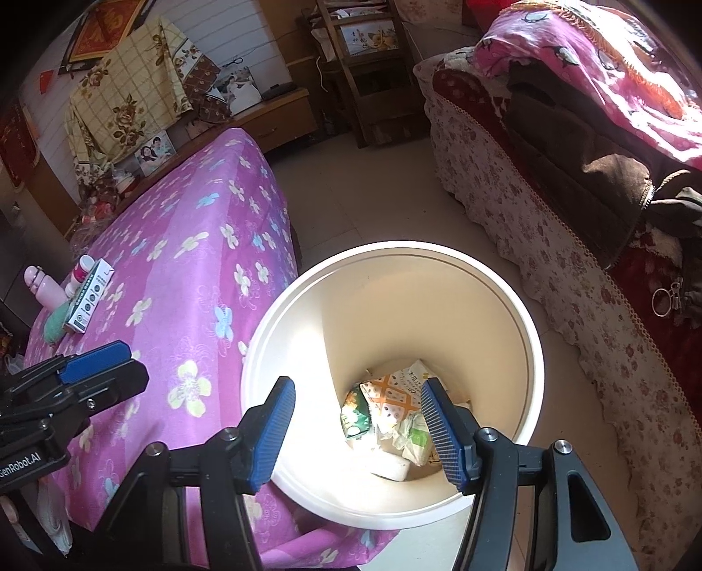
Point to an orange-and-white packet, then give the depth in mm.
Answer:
(395, 395), 386 mm

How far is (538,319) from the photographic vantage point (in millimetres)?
529

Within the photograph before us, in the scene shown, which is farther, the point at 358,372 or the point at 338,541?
the point at 358,372

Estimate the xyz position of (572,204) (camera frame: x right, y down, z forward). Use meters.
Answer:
(0.294, -0.143, 0.257)

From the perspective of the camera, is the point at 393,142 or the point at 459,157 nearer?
the point at 459,157

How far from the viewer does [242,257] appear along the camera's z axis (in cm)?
32.0

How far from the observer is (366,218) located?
2.902 feet

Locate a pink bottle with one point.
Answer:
(44, 290)

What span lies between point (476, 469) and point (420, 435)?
0.319 m

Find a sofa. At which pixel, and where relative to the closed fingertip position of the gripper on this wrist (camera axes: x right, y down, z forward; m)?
[504,192], offset (0.312, -0.283, 0.335)

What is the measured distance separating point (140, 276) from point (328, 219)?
0.763 metres

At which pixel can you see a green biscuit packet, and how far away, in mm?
[356, 417], 389 mm

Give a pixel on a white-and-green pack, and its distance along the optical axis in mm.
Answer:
[417, 435], 350 mm

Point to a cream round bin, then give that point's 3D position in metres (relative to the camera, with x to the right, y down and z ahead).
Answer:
(395, 248), at (0.041, -0.063, 0.274)

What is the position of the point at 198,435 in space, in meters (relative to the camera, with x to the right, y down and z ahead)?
(-0.097, 0.078, 0.133)

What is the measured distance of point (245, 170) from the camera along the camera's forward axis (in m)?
0.449

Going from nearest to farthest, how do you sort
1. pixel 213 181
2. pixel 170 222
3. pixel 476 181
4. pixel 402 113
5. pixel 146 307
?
pixel 146 307 → pixel 170 222 → pixel 213 181 → pixel 476 181 → pixel 402 113

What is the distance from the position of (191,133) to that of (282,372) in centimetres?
173.0

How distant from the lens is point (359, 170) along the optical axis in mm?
1096

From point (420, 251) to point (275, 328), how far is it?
6.61 inches

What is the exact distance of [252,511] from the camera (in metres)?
0.138

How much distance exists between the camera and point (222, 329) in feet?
0.712

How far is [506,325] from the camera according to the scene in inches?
8.48
